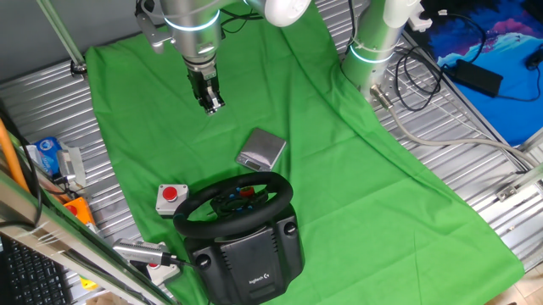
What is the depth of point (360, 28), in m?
1.017
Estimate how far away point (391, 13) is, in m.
0.911
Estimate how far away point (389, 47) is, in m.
1.034
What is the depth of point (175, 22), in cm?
67.3
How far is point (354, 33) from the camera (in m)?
1.056
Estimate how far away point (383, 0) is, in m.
0.891
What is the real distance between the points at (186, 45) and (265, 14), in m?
0.166
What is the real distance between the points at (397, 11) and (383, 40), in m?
0.104
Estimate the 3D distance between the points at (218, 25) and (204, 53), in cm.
5.8
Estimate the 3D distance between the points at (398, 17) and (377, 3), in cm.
6.1
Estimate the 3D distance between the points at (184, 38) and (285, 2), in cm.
20.1
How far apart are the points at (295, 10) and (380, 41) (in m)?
0.439
